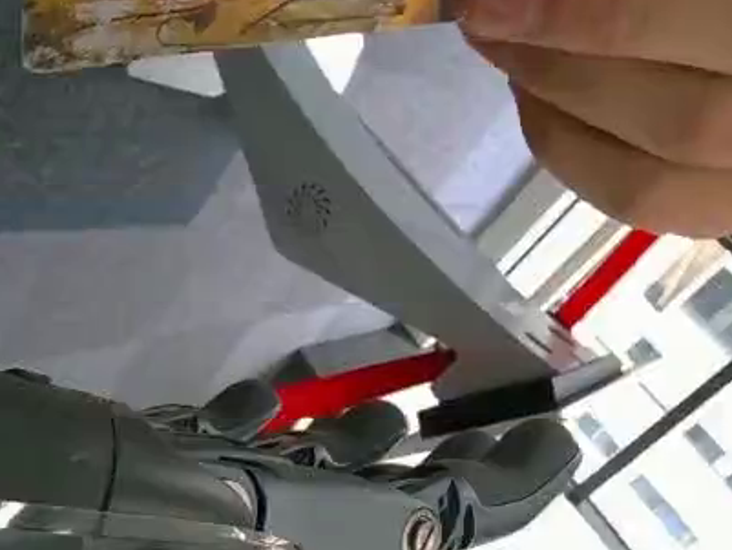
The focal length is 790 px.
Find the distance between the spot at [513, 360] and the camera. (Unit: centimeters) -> 118.3 centimeters
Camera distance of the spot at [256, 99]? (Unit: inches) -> 56.5 inches
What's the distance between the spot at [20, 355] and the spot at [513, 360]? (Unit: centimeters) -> 157.8 centimeters
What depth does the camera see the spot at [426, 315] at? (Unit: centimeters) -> 126.1 centimeters
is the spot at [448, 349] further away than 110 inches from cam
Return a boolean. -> false
